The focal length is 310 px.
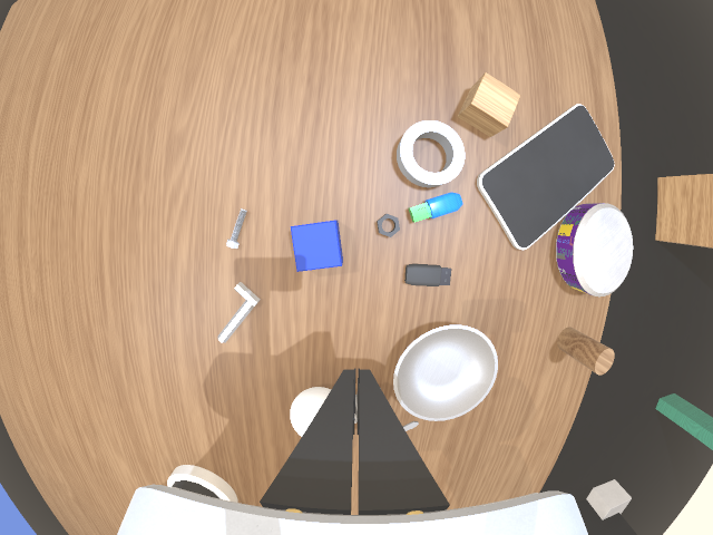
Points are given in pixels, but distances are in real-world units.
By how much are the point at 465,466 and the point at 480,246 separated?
24.1cm

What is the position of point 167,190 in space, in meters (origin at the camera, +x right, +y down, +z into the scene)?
(-0.168, -0.069, 0.235)

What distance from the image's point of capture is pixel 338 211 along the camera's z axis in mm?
241

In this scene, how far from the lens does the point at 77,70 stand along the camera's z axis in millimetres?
209

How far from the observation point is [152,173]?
0.23 m

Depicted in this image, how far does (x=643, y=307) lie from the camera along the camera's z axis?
97.6cm

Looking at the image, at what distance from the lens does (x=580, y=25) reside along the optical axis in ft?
0.69

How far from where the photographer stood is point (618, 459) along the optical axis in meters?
1.12

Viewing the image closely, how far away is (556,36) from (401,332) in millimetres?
346

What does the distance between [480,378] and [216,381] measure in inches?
9.62

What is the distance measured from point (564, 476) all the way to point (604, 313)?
1.57m

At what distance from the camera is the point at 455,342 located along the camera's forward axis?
0.25m

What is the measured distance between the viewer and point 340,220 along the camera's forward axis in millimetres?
242

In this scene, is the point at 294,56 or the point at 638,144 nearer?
the point at 294,56

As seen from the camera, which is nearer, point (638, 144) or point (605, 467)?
point (638, 144)

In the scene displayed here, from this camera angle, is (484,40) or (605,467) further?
(605,467)

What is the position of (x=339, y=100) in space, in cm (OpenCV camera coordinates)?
(-1.4, -13.5, 22.7)
